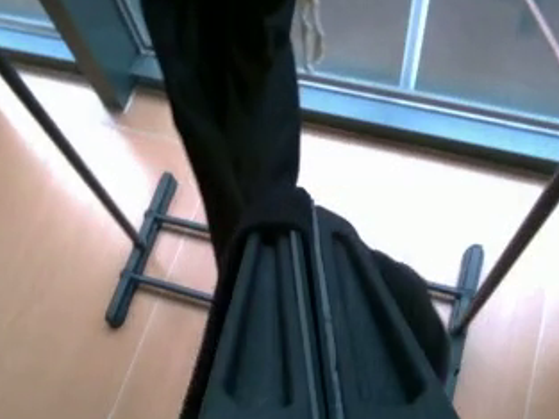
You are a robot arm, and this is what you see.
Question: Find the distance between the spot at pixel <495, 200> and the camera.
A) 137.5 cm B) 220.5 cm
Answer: A

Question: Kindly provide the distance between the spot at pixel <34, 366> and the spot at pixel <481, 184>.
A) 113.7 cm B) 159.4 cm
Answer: A

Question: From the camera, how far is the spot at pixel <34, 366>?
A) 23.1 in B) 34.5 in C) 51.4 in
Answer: C

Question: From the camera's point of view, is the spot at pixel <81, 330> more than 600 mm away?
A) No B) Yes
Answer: B

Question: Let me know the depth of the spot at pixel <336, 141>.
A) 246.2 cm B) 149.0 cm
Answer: B

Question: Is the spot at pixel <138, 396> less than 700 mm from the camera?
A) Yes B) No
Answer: B

